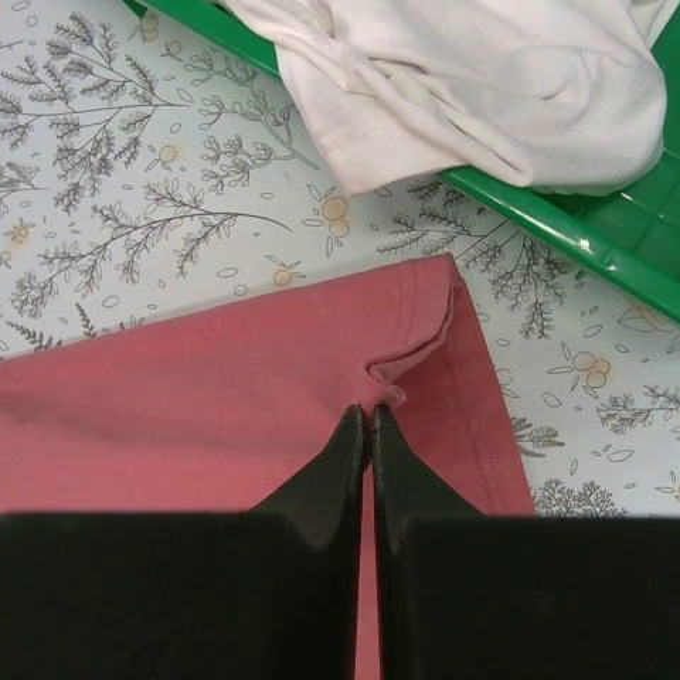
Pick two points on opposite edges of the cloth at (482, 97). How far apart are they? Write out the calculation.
Physical size ≈ 14.4 cm
Edges: (293, 97), (665, 97)
Apparent size = 665 − 293 = 372 px
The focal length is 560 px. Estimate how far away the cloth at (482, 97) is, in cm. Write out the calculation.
Distance from the camera = focal length × physical size ÷ apparent size = 560 × 14.4 ÷ 372 = 21.7 cm
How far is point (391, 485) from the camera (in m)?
0.09
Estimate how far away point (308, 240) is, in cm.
27.2
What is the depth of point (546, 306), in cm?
25.4
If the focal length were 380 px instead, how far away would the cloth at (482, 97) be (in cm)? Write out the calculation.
Distance from the camera = focal length × physical size ÷ apparent size = 380 × 14.4 ÷ 372 = 14.7 cm
